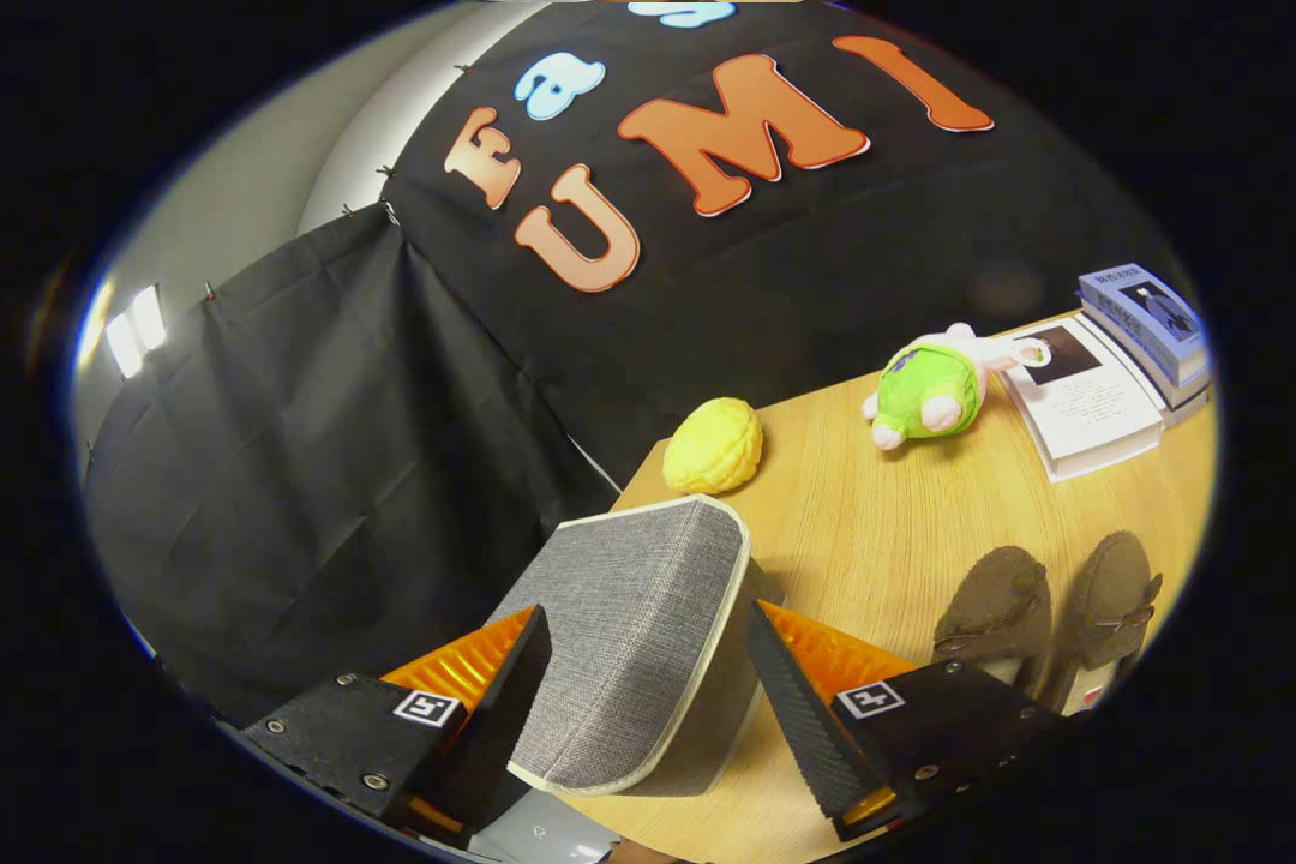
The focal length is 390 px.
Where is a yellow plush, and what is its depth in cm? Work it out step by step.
Location: (713, 454)
Endpoints: (670, 443), (761, 447)
Span in the image = sqrt((761 - 670)**2 + (447 - 443)**2) = 91 px
Physical span ~ 13.7 cm
Depth = focal length * physical span / span in the image = 390 * 13.7 / 91 = 58.7 cm
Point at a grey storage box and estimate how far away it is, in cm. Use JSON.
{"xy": [643, 577], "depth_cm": 24.0}
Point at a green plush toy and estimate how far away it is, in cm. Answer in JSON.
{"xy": [931, 388], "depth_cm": 32.2}
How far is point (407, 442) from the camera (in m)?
0.87
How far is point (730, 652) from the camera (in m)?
0.23
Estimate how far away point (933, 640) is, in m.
0.22
